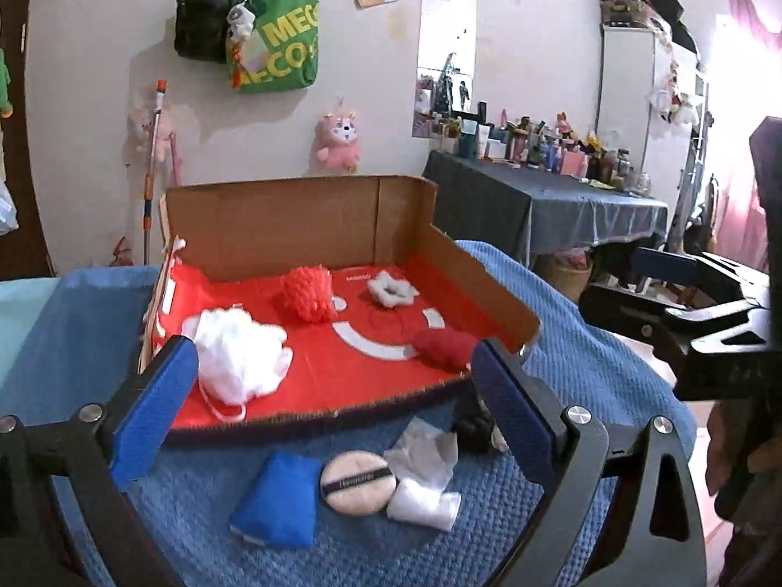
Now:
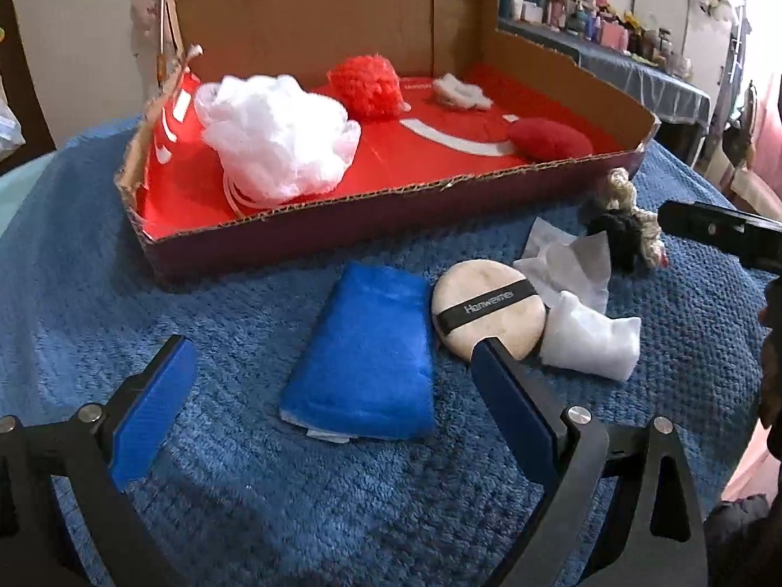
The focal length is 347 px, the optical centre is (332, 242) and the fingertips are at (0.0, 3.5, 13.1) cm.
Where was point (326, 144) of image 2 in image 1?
[268, 368]
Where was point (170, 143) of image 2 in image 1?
[161, 339]
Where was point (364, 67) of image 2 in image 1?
[307, 284]
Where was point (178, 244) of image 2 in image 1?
[174, 432]
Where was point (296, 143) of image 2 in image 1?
[245, 374]
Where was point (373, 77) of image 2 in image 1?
[312, 297]
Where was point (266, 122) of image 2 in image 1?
[227, 360]
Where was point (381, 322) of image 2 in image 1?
[288, 487]
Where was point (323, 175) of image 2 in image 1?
[263, 391]
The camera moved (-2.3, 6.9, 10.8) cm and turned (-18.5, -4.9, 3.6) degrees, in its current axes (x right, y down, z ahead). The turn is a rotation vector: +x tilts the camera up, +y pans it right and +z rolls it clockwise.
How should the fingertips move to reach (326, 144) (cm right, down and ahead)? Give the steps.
Match in image 1: (268, 368)
Lens distortion: too large to triangulate
Depth ≈ 18.8 cm
Right of the camera ≈ -0.3 cm
Down from the camera ≈ -5.5 cm
From the fingertips = (right, down, depth) - fingertips = (-0.3, -5.5, 18.8) - (0.0, 3.5, 13.1) = (-0.3, -9.0, 5.7) cm
Would the fingertips close on that exact spot? no
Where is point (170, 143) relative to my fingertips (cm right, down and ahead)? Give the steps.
Match in image 1: (161, 339)
Lens distortion: too large to triangulate
Depth ≈ 21.0 cm
Right of the camera ≈ -11.0 cm
Down from the camera ≈ -6.7 cm
From the fingertips = (right, down, depth) - fingertips = (-11.0, -6.7, 21.0) - (0.0, 3.5, 13.1) = (-11.0, -10.2, 7.9) cm
Would the fingertips close on that exact spot? no
